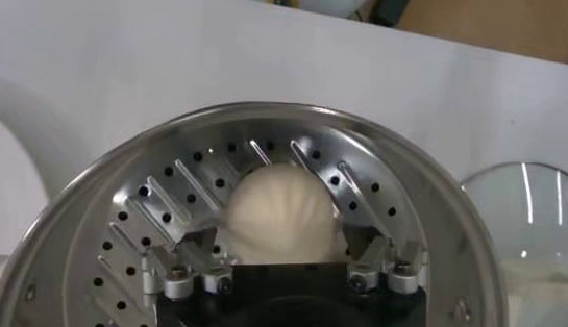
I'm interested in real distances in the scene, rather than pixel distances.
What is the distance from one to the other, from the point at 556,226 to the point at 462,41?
3.019 ft

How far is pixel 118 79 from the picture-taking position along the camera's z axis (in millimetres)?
361

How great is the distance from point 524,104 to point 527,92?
0.62 inches

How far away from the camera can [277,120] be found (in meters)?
0.239

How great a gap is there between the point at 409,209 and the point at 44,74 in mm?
380

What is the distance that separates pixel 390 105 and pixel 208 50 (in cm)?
22.0

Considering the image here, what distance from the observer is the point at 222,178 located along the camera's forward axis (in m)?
0.246

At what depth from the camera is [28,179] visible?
0.338 m

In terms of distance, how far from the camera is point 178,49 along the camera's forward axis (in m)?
0.366

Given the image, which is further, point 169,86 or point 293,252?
point 169,86

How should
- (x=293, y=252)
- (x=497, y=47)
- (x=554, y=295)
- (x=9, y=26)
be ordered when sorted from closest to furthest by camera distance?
(x=293, y=252), (x=9, y=26), (x=554, y=295), (x=497, y=47)

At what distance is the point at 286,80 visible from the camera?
39.0 centimetres

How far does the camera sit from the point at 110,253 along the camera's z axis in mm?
243

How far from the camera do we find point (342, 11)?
0.879 m

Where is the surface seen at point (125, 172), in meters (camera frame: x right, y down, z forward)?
(-0.107, 0.006, 0.227)

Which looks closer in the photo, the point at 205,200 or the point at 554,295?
the point at 205,200

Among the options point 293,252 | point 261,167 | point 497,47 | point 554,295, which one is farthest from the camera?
point 497,47

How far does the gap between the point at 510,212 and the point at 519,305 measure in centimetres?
14.0

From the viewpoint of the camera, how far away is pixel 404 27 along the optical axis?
3.814 feet

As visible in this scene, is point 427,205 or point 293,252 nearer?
point 293,252

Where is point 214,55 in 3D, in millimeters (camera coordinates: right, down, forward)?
(-77, -118, 373)

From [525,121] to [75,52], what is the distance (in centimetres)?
54.1

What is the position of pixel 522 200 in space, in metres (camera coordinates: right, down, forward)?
(0.317, 0.049, 0.464)
